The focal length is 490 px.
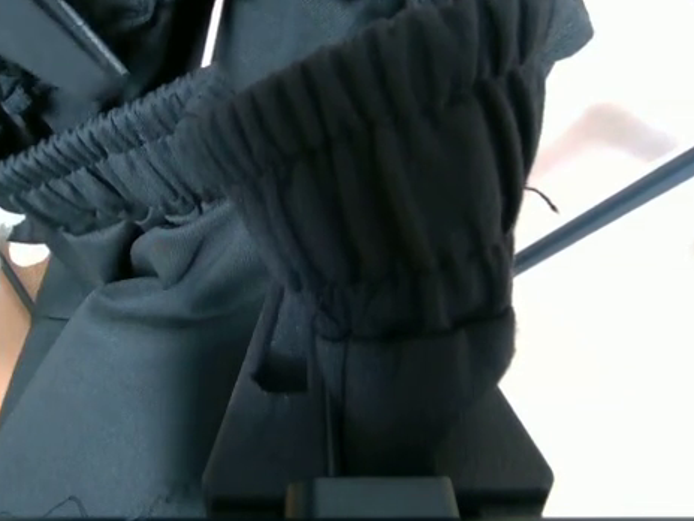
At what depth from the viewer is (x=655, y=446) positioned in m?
0.746

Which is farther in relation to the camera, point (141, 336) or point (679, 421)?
point (679, 421)

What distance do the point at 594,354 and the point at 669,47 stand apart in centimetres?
42.2

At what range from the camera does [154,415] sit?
137 mm

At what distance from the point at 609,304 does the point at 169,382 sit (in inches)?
28.56

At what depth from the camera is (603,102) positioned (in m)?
0.638

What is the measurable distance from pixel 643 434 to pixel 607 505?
0.158 metres

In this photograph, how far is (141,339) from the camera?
0.468 ft

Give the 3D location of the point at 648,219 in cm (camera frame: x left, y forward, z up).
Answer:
(-39.4, 66.5, 5.4)

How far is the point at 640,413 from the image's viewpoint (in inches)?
29.28

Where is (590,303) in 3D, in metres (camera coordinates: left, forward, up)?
(-0.356, 0.742, -0.063)

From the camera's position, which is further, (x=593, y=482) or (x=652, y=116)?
(x=593, y=482)

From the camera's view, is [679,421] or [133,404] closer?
[133,404]

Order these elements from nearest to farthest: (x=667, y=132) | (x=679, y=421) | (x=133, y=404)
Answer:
(x=133, y=404)
(x=667, y=132)
(x=679, y=421)

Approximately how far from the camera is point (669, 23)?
57.5 cm

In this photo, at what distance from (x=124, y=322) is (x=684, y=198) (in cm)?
69.6

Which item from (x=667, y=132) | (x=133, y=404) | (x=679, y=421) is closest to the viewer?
(x=133, y=404)

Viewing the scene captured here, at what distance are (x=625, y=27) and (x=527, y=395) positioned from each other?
1.843 feet

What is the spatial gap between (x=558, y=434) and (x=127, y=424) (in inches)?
33.10

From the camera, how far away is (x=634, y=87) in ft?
2.007

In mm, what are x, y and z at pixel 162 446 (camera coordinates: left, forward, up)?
(54, 136, -54)

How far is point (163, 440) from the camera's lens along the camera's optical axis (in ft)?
0.446

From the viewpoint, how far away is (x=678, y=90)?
58.9 cm
